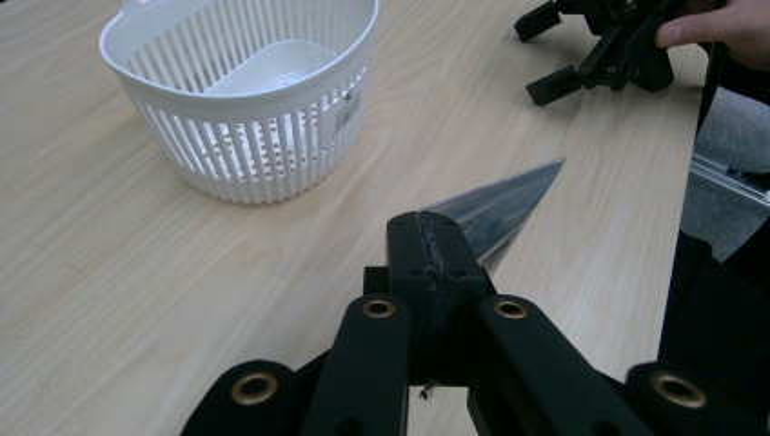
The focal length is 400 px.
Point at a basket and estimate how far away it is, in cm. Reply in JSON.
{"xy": [242, 71], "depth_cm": 30.0}
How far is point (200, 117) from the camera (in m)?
0.192
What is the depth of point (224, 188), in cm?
24.9
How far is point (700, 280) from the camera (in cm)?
35.6
